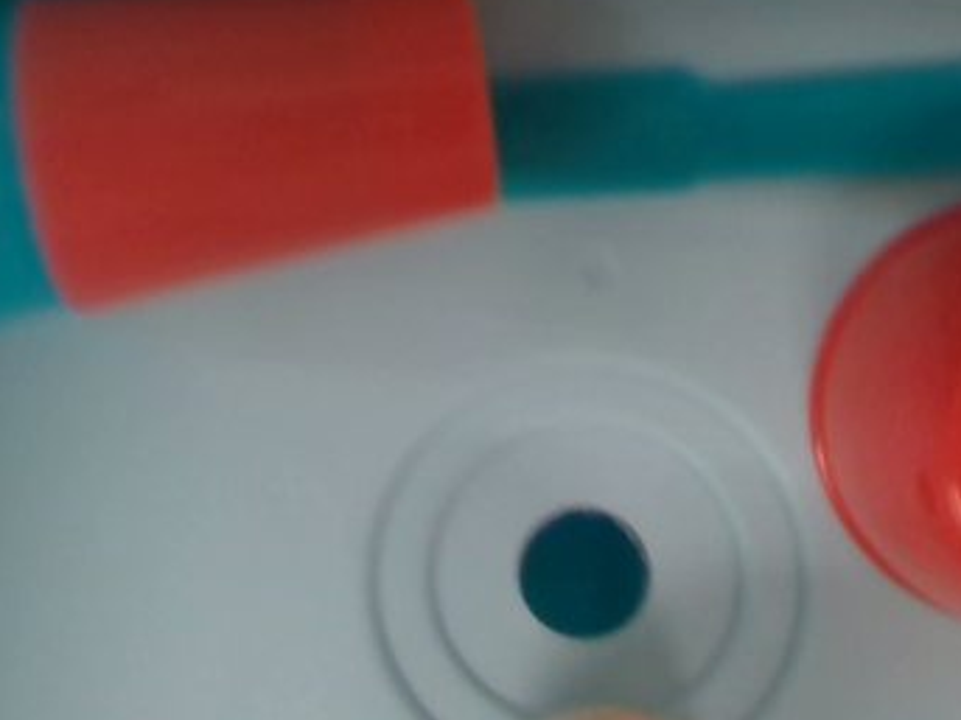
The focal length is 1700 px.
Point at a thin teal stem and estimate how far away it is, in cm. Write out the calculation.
Pixel: (816, 127)
Endpoints: (809, 75), (814, 176)
Apparent size = sqrt((814 - 809)^2 + (176 - 75)^2) = 101 px
Real size: about 1.3 cm
Depth = focal length * real size / apparent size = 1700 * 1.3 / 101 = 21.9 cm
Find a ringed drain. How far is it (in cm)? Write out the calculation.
Pixel: (584, 572)
Endpoints: (372, 573), (800, 550)
Apparent size = sqrt((800 - 372)^2 + (573 - 550)^2) = 429 px
Real size: about 5.9 cm
Depth = focal length * real size / apparent size = 1700 * 5.9 / 429 = 23.4 cm
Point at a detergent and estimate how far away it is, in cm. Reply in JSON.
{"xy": [200, 147], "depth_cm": 19.8}
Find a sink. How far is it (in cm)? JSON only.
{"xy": [60, 606], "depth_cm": 23.7}
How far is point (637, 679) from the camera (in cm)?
23.7
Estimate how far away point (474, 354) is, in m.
0.235
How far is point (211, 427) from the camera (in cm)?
23.6
